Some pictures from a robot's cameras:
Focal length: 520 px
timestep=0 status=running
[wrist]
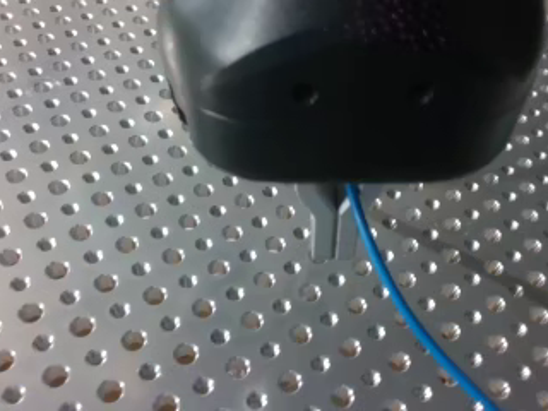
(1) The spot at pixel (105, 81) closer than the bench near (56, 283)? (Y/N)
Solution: N
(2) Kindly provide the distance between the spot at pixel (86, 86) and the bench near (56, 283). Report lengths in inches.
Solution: ~4.8 inches
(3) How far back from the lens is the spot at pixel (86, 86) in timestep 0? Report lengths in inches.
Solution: 11.2 inches.
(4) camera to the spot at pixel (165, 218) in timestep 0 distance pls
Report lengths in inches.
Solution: About 9.3 inches.
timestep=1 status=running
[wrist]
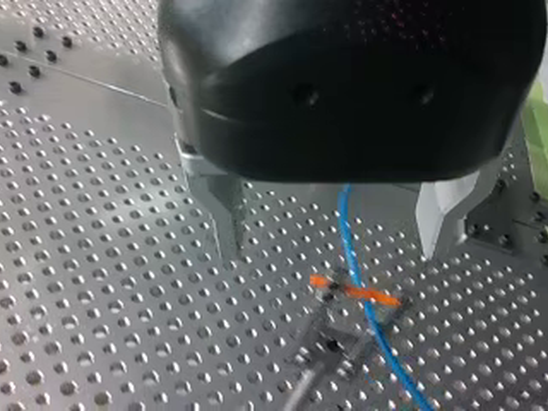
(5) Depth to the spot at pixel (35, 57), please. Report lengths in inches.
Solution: Roughly 19.9 inches from the viewpoint.
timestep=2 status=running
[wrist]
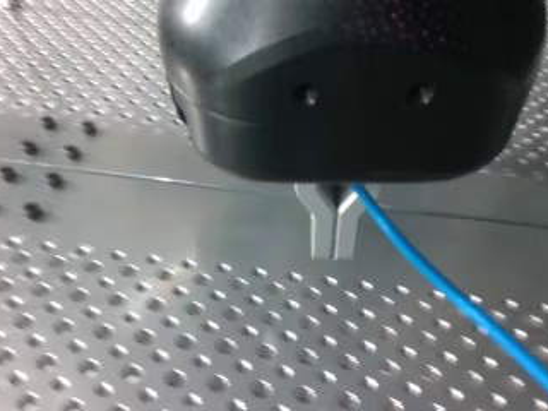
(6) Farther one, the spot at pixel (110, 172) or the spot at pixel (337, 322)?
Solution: The spot at pixel (110, 172) is more distant.
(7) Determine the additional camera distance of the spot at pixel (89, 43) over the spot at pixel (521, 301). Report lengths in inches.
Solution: About 8.1 inches.
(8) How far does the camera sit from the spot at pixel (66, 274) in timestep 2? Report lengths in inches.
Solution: About 11.2 inches from the camera.
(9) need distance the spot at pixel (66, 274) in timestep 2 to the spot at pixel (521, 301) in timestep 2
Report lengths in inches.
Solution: Somewhere around 9.9 inches.
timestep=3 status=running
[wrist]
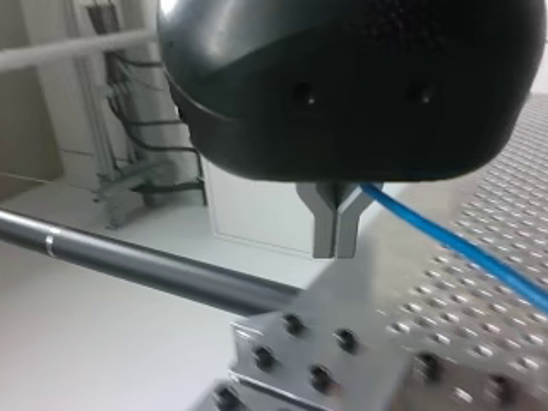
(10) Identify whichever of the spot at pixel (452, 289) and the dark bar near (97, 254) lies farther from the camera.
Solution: The more distant is the dark bar near (97, 254).
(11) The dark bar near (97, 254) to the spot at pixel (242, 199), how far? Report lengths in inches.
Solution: The distance is about 52.3 inches.
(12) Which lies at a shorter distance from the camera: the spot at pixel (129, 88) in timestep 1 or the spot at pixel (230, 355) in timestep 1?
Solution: The spot at pixel (230, 355) in timestep 1 is nearer.
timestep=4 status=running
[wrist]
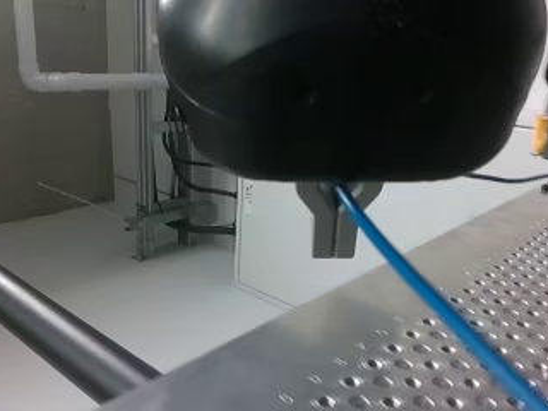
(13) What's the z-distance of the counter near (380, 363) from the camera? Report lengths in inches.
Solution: Roughly 9.7 inches from the viewpoint.
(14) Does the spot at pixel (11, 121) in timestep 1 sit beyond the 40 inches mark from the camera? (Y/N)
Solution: N
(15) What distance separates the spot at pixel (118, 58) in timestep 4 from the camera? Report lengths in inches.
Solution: That's 93.9 inches.
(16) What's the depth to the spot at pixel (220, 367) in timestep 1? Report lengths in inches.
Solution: 13.1 inches or so.
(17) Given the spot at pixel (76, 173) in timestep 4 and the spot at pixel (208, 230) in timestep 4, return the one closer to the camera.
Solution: Looks like the spot at pixel (208, 230) in timestep 4.
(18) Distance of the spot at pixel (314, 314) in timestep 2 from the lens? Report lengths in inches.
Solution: Maybe 10.7 inches.
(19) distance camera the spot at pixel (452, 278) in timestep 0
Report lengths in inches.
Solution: It's about 9.1 inches away.
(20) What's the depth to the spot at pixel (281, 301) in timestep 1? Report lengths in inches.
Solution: Looks like 14.7 inches.
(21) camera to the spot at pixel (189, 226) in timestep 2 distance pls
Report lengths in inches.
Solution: Looks like 12.5 inches.
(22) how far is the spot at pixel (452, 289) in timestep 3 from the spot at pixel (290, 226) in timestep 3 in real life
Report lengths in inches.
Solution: My estimate is 55.1 inches.
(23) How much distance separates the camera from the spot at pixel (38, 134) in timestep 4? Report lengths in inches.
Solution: 90.8 inches from the camera.
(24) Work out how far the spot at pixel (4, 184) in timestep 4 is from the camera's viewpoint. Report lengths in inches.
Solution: I'd estimate 88.6 inches.
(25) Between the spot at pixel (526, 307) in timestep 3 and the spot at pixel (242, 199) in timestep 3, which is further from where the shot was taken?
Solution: The spot at pixel (242, 199) in timestep 3 is the more distant one.
